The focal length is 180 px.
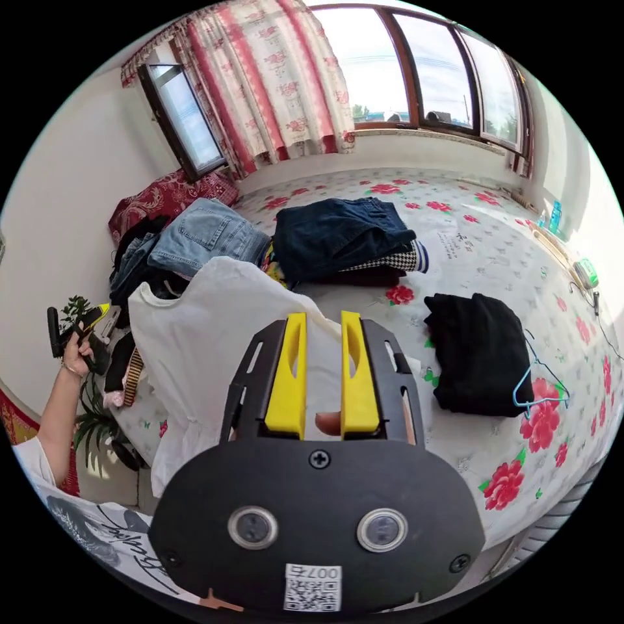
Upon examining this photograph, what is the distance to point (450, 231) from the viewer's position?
619 mm

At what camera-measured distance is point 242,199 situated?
146.9cm

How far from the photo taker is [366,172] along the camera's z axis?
1.15 metres

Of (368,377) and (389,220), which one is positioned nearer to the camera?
(368,377)

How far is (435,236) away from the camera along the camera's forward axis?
62.0 cm

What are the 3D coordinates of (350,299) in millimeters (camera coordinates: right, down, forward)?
(111, -53, 537)

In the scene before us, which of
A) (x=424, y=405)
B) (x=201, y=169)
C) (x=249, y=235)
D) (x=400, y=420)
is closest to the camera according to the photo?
(x=400, y=420)

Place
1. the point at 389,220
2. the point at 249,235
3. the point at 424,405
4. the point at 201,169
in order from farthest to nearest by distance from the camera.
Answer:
the point at 201,169 → the point at 249,235 → the point at 389,220 → the point at 424,405

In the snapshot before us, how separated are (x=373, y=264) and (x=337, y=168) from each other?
4.303ft

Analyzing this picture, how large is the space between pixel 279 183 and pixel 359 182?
2.535 feet

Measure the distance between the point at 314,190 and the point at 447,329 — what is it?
49.84 inches

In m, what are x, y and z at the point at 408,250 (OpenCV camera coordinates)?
(0.242, -0.169, 0.407)

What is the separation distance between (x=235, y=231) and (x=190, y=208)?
0.625ft

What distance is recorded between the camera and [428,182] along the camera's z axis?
37.68 inches

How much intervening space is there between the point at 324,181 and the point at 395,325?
129.8 centimetres

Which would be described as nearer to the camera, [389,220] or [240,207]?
[389,220]

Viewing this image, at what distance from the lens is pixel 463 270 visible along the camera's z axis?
1.614 feet

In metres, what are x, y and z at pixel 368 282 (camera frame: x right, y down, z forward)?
(0.167, -0.106, 0.531)

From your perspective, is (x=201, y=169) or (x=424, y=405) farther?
(x=201, y=169)

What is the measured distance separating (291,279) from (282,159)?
1.38 metres

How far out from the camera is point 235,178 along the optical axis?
130.6cm

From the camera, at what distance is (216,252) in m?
0.52

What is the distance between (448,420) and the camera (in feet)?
0.95
